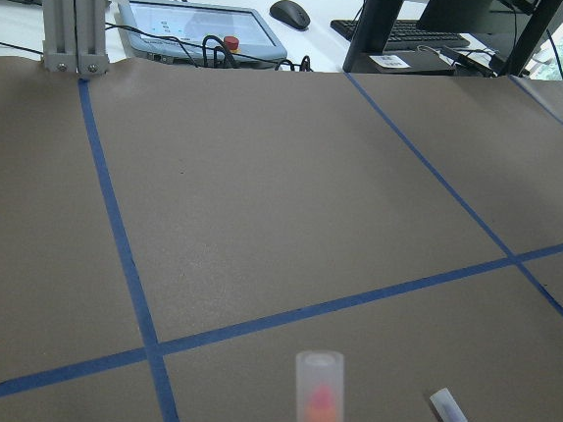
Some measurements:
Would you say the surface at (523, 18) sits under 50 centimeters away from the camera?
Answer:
no
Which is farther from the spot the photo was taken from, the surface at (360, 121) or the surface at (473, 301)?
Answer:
surface at (360, 121)
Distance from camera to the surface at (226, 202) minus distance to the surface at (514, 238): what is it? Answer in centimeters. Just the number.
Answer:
-8.0
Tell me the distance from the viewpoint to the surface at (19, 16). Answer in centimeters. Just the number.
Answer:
81.3
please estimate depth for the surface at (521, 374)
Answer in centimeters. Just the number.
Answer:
38.9
